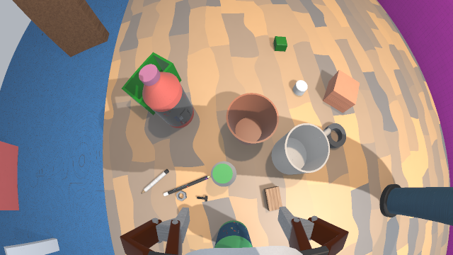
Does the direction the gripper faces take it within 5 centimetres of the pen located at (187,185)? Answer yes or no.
No.
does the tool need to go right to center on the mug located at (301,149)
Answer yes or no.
Yes.
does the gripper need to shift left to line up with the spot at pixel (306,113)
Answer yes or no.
No.
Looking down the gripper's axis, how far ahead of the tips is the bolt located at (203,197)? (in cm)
~20.5 centimetres.
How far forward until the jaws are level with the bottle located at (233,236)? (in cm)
~9.2 centimetres.
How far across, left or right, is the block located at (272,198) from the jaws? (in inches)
3.4 inches to the right.
